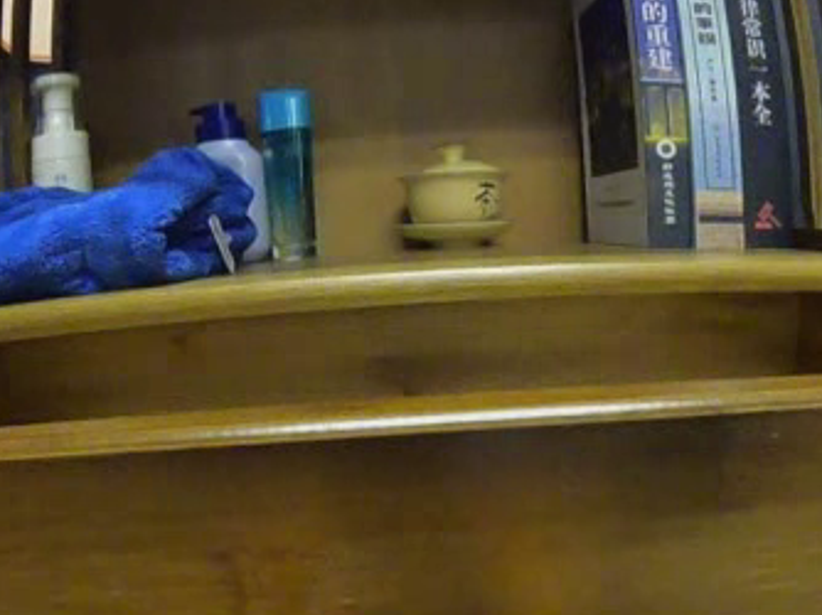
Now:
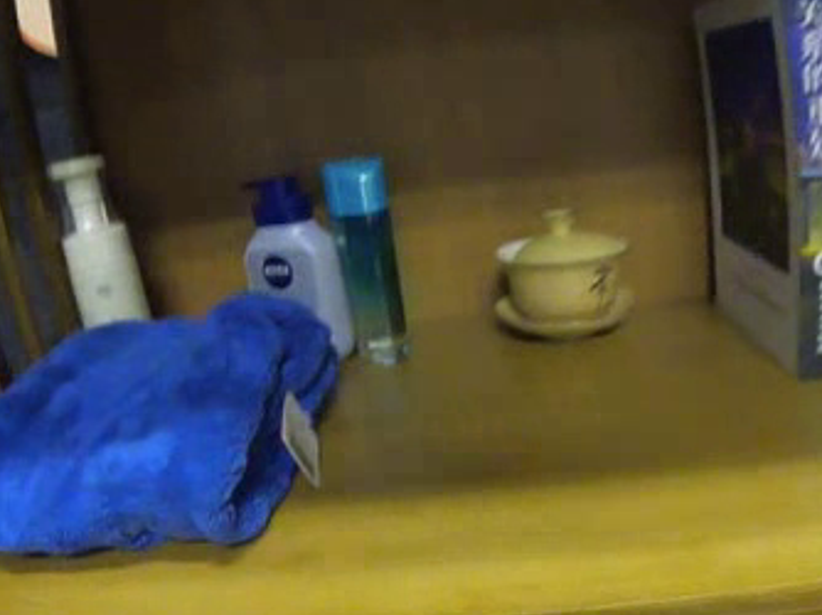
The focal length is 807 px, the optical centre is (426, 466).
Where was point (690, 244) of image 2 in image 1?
[565, 189]
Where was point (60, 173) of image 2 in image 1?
[42, 83]
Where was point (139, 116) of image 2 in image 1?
[108, 68]
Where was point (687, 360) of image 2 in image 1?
[555, 249]
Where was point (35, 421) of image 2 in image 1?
out of view
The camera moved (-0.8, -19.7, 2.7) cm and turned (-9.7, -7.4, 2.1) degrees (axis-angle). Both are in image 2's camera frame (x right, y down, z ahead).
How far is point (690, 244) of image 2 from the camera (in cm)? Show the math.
Same point in image 1: (565, 189)
Lens distortion: too large to triangulate
Estimated depth ≈ 56.5 cm
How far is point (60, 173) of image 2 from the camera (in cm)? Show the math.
Same point in image 1: (42, 83)
Lens distortion: too large to triangulate
Estimated depth ≈ 45.1 cm
